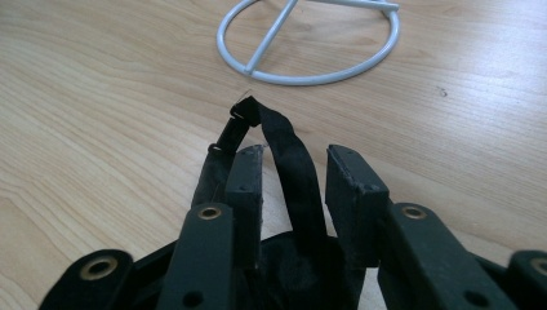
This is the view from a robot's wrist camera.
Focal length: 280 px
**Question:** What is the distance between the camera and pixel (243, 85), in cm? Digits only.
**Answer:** 18.6

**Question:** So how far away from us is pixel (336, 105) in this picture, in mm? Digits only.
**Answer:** 167

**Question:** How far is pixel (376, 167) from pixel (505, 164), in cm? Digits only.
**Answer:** 6.0

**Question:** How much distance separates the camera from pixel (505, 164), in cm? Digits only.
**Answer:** 13.3

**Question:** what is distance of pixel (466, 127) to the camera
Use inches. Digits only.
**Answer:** 5.8

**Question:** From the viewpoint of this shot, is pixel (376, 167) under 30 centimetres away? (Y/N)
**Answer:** Y

